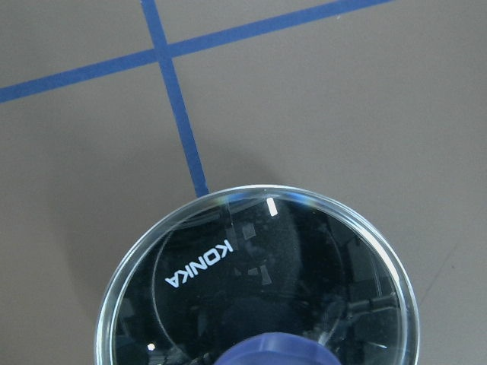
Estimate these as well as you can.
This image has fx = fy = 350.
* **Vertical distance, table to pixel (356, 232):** 51 mm.
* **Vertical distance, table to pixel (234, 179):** 0 mm.
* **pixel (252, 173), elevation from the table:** 0 mm.
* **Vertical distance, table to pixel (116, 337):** 56 mm.
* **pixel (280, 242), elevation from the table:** 47 mm.
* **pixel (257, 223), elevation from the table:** 48 mm.
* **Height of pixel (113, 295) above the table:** 56 mm.
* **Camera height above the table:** 270 mm.
